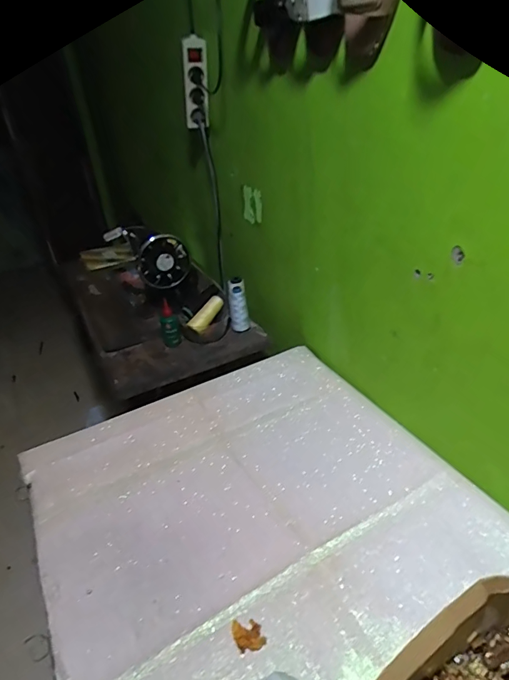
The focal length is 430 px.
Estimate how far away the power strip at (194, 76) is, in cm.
98.7
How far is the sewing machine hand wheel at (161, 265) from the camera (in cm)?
110.2
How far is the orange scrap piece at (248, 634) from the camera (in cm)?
51.7
